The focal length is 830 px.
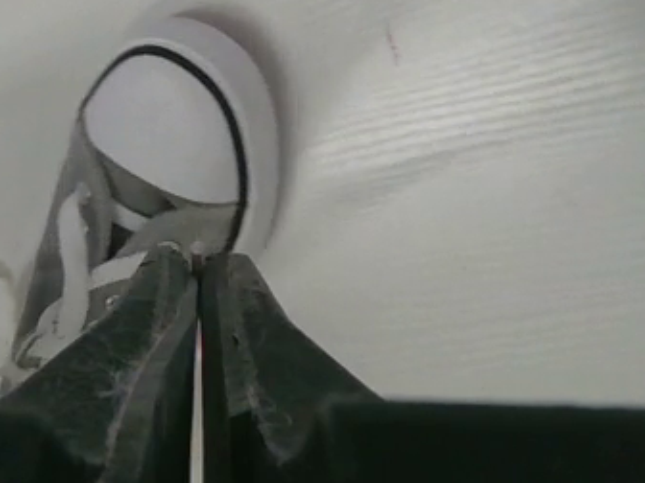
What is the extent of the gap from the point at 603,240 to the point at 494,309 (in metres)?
0.05

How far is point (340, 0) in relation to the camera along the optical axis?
0.30 m

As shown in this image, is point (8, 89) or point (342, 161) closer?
point (342, 161)

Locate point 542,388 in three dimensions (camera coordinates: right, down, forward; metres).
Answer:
(0.086, 0.057, 0.352)

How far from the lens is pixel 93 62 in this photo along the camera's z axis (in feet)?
1.12

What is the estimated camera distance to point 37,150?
0.38 m

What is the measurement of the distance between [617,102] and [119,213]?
0.19 meters

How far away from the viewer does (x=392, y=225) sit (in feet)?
1.10

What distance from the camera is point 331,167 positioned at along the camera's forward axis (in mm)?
331

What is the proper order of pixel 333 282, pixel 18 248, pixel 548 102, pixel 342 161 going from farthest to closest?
1. pixel 18 248
2. pixel 333 282
3. pixel 342 161
4. pixel 548 102

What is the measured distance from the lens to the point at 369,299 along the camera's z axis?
35.8 cm

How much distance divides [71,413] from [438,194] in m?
0.26

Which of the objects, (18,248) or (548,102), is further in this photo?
(18,248)

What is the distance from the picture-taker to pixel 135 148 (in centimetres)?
32.1

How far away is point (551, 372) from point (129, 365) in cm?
28.4

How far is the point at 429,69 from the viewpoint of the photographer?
0.30 metres

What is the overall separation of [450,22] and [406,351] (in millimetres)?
145

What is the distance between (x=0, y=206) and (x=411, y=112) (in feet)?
0.71

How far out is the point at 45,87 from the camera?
35.7cm

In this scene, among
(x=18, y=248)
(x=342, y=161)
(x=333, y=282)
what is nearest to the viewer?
(x=342, y=161)

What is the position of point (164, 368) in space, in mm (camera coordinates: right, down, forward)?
(-17, 13, 88)

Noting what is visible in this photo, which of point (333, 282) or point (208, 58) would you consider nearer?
point (208, 58)

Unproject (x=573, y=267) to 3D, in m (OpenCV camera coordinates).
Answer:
(0.090, 0.008, 0.321)
